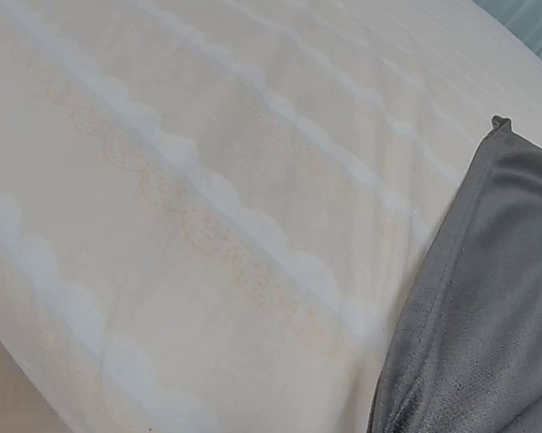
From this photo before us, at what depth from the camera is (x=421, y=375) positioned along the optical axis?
115 mm

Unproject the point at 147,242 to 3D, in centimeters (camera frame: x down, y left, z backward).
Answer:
(0.9, 4.9, -14.2)

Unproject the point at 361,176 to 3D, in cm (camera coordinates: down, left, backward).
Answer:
(-2.4, -5.0, -20.0)

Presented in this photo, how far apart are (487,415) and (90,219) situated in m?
0.186

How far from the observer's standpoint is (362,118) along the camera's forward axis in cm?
24.0

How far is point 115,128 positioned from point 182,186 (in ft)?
0.161

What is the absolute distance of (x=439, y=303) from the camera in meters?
0.141

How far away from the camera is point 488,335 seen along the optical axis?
139 millimetres

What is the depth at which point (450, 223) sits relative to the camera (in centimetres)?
18.5

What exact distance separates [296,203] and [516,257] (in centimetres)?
14.5

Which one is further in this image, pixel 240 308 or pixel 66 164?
pixel 66 164

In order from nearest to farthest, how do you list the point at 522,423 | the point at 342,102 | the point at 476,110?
the point at 522,423
the point at 342,102
the point at 476,110

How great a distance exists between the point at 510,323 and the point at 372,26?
14.14 inches

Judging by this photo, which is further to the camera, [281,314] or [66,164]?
[66,164]

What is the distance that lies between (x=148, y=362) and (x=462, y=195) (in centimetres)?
20.4

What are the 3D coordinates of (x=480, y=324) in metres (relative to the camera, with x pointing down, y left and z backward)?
(0.049, -0.101, -0.143)

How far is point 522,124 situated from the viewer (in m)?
0.377

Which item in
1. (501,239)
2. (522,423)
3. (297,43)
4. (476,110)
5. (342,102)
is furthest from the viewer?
(476,110)

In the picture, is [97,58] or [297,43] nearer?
[97,58]

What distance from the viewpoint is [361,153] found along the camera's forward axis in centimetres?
21.4

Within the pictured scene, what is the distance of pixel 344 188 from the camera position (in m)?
0.189

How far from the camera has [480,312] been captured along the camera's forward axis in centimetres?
14.8

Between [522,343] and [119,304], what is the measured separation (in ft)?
0.619
